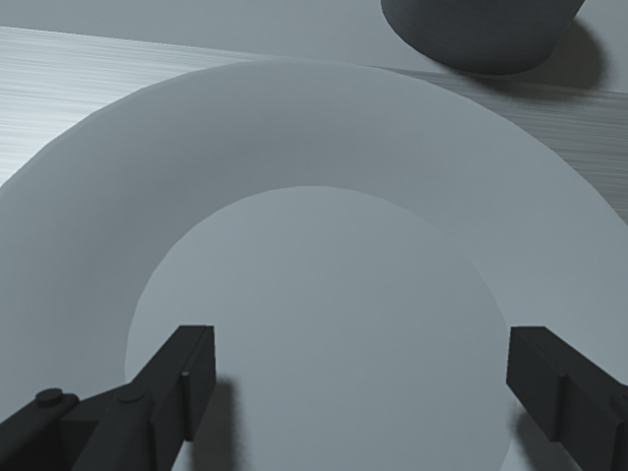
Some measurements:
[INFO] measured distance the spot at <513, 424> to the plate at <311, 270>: 0.076 m.
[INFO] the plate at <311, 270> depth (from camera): 0.164 m.
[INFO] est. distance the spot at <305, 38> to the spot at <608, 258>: 0.161 m.
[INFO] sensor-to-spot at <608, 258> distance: 0.160 m.
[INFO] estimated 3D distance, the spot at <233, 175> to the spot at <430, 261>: 0.076 m.
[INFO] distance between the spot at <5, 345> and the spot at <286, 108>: 0.117 m.
